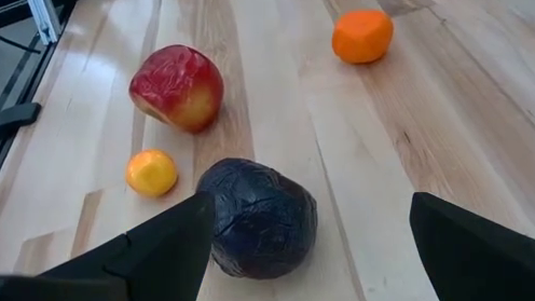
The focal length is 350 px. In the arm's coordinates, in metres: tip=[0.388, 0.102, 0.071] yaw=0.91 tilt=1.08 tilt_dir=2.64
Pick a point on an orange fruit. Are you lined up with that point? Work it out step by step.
Orange fruit: at (152, 170)
Where the gripper would land if lowered straight down: (351, 291)
Offset right in the image ≈ -0.114 m
Offset up in the image ≈ 0.076 m
Image right, in the arm's axes = (cos(yaw), sin(yaw)) = (cos(0.91), sin(0.91)) = (0.614, 0.790)
Image up, in the arm's axes = (-sin(yaw), cos(yaw)) = (-0.790, 0.614)
Move = offset right × image right + offset up × image up = -0.114 × (0.614, 0.790) + 0.076 × (-0.790, 0.614) = (-0.130, -0.043) m
New position = tip + move = (0.388, 0.102) + (-0.130, -0.043) = (0.258, 0.059) m
Length of the move = √((-0.130)² + (-0.043)²) = 0.137 m
Lined up (within 0.02 m)? 0.137 ≥ 0.02, so no
